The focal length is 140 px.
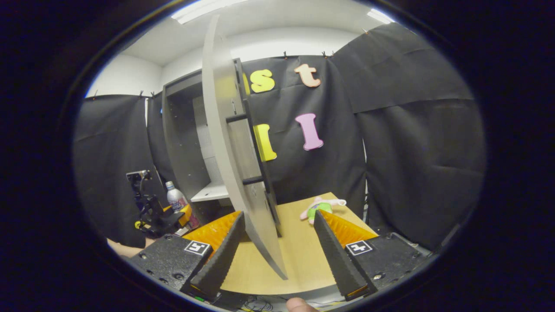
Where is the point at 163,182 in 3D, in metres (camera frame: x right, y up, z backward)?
(-0.922, -0.211, -0.807)

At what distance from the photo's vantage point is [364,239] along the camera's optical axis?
7.4cm

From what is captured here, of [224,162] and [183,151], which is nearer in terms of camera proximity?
[224,162]

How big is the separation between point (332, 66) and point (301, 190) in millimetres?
1111

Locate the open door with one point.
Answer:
(236, 173)

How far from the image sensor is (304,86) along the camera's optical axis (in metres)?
0.865

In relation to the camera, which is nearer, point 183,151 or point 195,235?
point 195,235

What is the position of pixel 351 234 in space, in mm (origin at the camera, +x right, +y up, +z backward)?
(59, -69, -86)

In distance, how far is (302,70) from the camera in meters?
0.849

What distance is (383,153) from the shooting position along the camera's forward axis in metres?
0.729

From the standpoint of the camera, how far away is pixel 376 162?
798mm

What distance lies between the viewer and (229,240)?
0.088 meters

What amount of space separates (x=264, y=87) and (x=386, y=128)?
2.934 ft

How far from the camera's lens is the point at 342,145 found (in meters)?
0.886

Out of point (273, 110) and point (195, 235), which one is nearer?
point (195, 235)

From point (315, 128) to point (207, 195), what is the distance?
2.557 ft

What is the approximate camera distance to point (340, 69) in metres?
0.761

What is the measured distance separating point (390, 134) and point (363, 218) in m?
0.836
